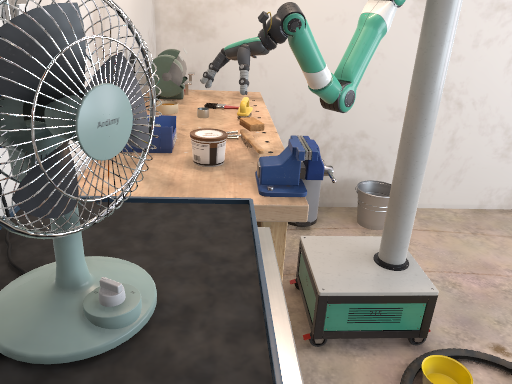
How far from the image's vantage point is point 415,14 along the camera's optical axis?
2711 millimetres

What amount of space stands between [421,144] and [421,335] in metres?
0.821

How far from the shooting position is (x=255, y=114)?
1982 mm

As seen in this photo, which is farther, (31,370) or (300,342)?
(300,342)

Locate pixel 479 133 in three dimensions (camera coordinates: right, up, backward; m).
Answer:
(1.564, 0.409, -3.061)

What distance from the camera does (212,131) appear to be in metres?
1.361

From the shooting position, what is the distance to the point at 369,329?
6.055 feet

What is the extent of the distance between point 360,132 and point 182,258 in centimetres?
248.5

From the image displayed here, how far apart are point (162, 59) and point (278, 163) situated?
3.625 ft

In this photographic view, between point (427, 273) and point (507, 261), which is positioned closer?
point (427, 273)

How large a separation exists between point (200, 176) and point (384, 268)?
106.1 centimetres

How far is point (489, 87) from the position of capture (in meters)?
2.934

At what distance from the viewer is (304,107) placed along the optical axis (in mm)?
2894

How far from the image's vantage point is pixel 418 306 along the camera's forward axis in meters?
1.816

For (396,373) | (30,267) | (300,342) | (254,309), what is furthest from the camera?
(300,342)

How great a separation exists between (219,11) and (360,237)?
5.139ft

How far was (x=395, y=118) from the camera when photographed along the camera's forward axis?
9.750ft

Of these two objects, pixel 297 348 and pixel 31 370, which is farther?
pixel 297 348

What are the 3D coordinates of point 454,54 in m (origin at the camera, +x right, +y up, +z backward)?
(1.283, 0.889, -2.828)

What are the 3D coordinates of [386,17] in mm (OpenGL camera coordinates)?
(442, 591, -1482)

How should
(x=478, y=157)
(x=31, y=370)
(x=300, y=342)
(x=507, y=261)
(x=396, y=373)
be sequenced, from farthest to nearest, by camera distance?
(x=478, y=157)
(x=507, y=261)
(x=300, y=342)
(x=396, y=373)
(x=31, y=370)

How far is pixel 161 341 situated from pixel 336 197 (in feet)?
8.982

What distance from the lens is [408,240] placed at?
6.209ft
